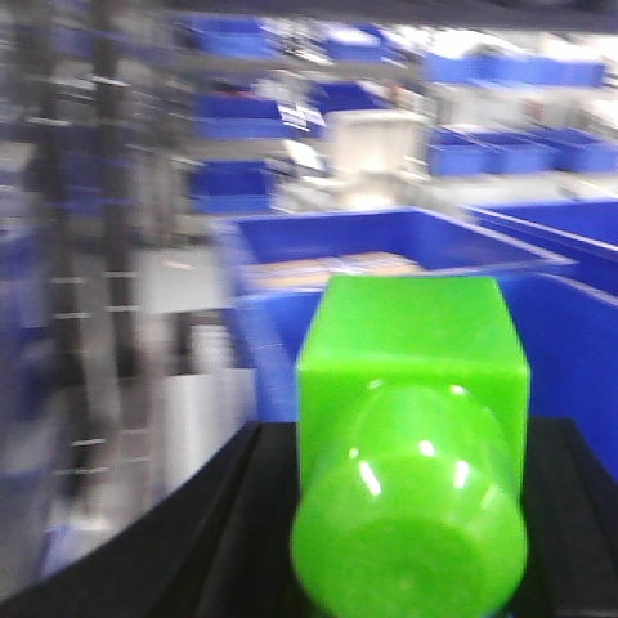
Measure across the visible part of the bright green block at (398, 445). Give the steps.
Physical size ≈ 3.3 cm
Opposite edges: (298, 445), (525, 447)
Size in the image = √((525 - 298)² + (447 - 445)²) = 227 px
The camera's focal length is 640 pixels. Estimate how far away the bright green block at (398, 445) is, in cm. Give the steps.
Distance = focal length · physical size / size in the image = 640 · 3.3 / 227 = 9.3 cm
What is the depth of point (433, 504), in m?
0.08
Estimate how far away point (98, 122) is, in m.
0.77
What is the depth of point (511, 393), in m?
0.09
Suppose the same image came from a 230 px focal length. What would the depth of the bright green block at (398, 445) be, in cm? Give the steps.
Distance = focal length · physical size / size in the image = 230 · 3.3 / 227 = 3.3 cm
